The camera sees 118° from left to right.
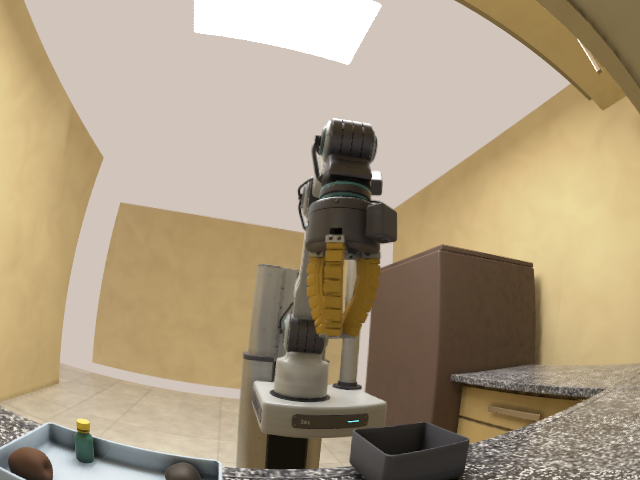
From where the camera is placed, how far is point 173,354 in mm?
4310

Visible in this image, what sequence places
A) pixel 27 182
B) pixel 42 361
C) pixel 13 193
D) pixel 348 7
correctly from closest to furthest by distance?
pixel 348 7
pixel 13 193
pixel 27 182
pixel 42 361

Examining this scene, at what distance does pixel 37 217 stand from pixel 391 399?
319.8 cm

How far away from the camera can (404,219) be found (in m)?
3.802

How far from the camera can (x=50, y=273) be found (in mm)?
2279

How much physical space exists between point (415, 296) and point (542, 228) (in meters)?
1.124

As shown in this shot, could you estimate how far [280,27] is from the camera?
147.9 cm

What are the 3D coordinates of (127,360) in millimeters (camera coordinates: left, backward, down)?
(3083, -4041, 1930)

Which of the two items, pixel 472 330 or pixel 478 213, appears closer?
pixel 472 330

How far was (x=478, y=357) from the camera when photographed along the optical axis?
1.424 m

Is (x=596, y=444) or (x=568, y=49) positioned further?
(x=568, y=49)

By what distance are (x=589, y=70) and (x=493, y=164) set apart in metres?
1.499

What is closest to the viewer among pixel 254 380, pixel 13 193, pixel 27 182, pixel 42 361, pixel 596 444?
pixel 596 444

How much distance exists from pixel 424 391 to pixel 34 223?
324.8 cm

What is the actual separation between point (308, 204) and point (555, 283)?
6.253ft

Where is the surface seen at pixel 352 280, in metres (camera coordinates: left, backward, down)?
(-0.099, -0.939, 0.124)

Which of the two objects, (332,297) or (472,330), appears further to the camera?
(472,330)

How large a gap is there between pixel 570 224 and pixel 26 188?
4095 mm

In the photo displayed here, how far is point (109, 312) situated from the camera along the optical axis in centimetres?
414.1

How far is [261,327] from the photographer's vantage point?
35.24 inches

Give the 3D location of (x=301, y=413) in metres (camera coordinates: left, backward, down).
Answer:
(0.040, -0.599, 0.376)

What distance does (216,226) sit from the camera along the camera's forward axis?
198.71 inches

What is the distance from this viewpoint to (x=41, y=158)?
1864 millimetres
